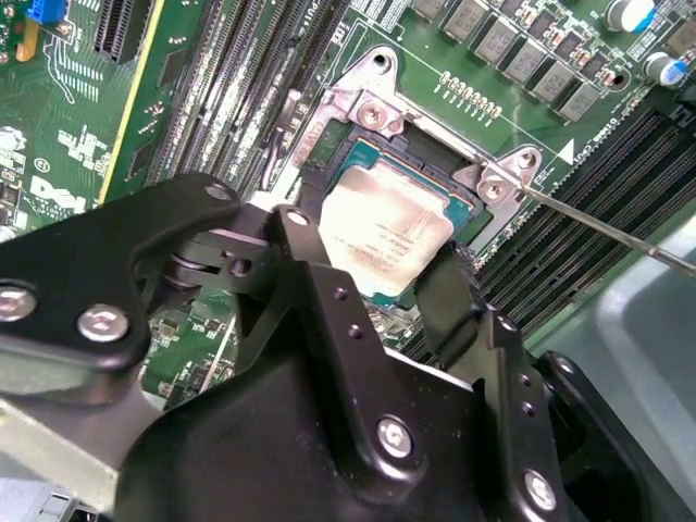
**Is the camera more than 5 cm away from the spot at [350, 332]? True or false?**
True.

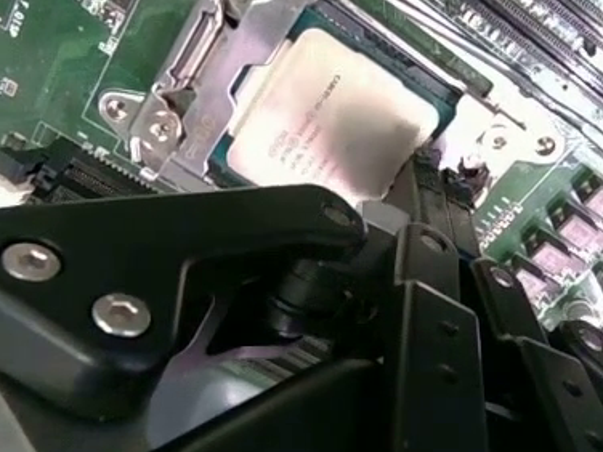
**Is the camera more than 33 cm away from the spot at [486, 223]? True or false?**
False.

